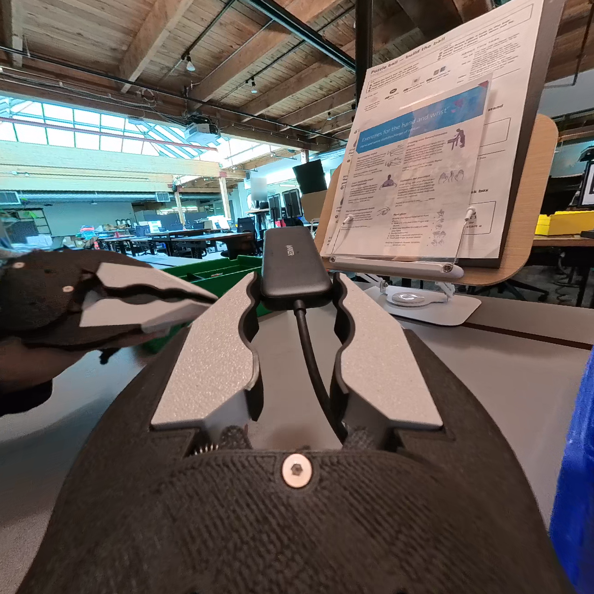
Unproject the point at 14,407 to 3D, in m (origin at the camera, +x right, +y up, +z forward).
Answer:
(-0.243, -0.095, 0.214)

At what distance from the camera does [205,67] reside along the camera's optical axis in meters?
4.209

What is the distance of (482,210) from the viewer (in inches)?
13.28

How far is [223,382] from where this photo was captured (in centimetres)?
7.2

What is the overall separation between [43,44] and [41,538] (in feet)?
19.112

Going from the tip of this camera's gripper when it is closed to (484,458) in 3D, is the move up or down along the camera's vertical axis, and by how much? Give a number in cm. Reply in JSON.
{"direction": "down", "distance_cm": 5.0}

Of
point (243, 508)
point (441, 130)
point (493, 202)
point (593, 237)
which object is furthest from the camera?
point (593, 237)

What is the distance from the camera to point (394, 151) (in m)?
0.443

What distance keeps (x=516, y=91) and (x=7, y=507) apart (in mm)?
692

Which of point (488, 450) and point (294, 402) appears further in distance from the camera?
point (294, 402)

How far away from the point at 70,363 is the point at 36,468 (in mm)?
97

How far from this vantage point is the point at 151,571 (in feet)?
0.125

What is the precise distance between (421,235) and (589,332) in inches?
10.27

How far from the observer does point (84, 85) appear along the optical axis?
3.981m

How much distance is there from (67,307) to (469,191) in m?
0.477

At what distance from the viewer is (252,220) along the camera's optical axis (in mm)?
4469

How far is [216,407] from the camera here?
65mm

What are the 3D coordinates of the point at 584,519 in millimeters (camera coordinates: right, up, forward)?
(98, -76, 85)

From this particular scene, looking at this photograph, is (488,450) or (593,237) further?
(593,237)

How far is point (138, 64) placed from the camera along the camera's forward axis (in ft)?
11.802

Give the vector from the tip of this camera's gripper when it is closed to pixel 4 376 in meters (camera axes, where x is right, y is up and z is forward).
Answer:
(-0.223, -0.075, 0.038)

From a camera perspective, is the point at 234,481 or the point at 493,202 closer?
the point at 234,481

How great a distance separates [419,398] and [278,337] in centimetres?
35.1

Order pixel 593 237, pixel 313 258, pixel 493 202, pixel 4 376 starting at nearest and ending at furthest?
pixel 313 258, pixel 4 376, pixel 493 202, pixel 593 237

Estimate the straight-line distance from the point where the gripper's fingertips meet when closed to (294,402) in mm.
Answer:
167

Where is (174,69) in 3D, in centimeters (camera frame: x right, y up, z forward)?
(-205.4, 382.4, 418.3)

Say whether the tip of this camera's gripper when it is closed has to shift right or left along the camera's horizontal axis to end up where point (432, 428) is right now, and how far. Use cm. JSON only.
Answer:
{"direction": "right", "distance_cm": 3.3}
